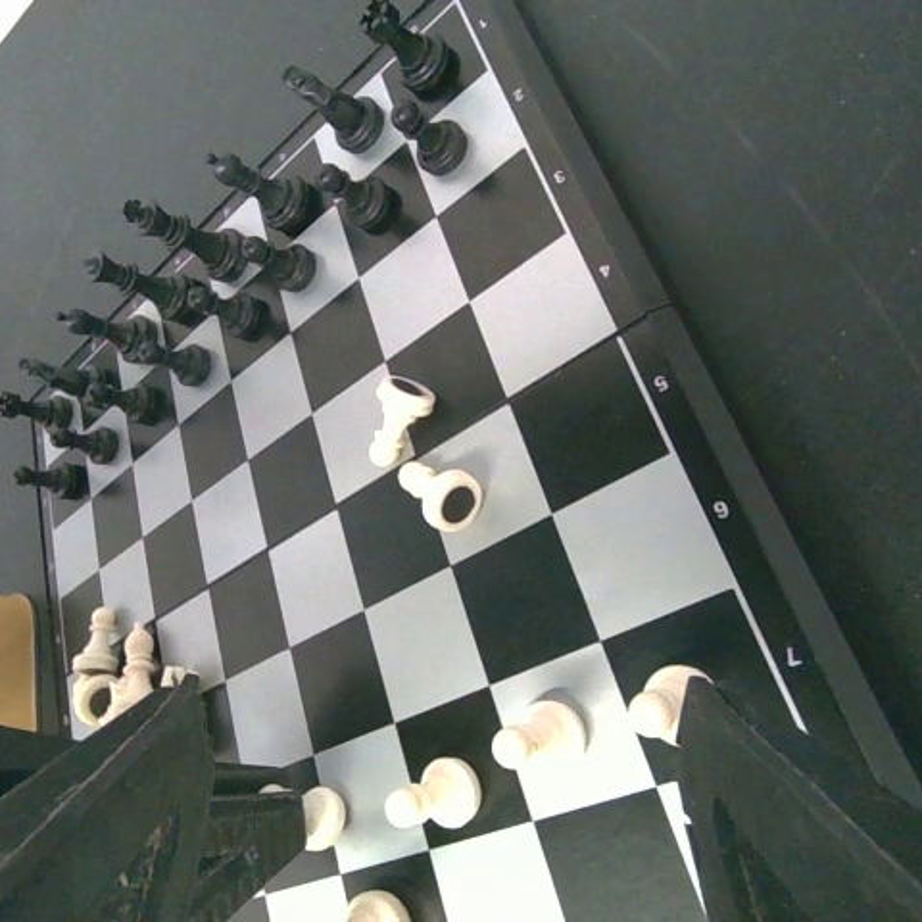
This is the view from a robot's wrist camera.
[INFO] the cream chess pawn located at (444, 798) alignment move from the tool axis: Right by 0.1 cm / down by 7.7 cm.
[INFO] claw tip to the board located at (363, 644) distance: 11.6 cm.
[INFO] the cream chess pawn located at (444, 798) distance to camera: 17.7 cm.
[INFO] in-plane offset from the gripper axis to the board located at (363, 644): Left by 2.1 cm / down by 6.4 cm.
